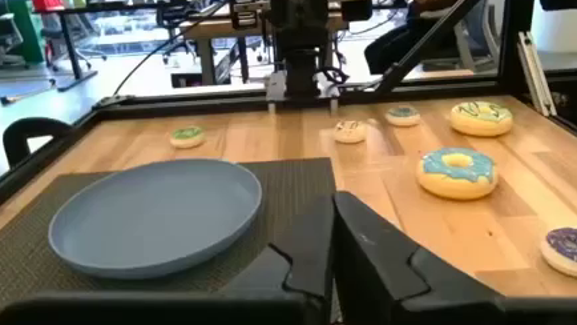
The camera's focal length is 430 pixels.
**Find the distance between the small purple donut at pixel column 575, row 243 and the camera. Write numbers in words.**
Thirty-five centimetres.

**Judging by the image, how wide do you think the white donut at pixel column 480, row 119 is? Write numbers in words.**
Eight centimetres.

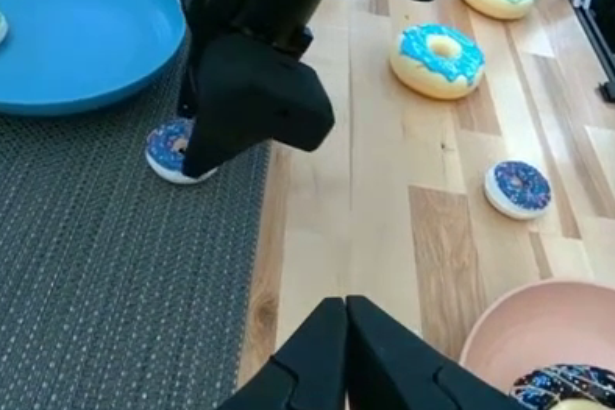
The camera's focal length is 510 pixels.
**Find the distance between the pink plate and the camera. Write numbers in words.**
Thirty-two centimetres.

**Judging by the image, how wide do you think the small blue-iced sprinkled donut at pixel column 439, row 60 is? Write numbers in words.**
Eight centimetres.

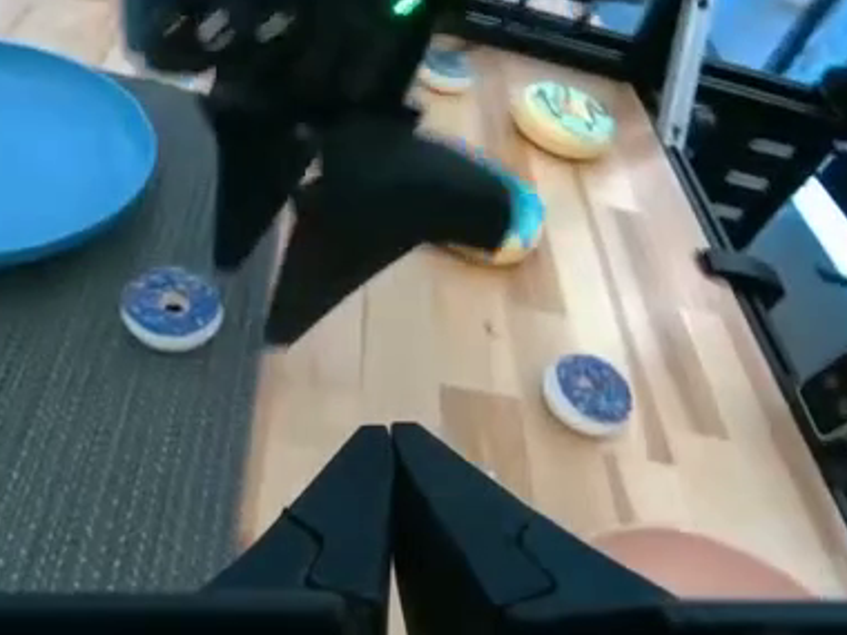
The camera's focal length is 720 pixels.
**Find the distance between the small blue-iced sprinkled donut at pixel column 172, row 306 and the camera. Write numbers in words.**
Thirty-seven centimetres.

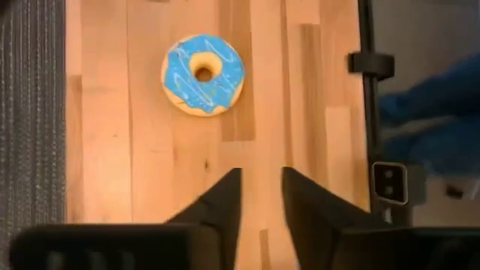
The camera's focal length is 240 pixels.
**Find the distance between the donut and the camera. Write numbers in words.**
Twenty-four centimetres.

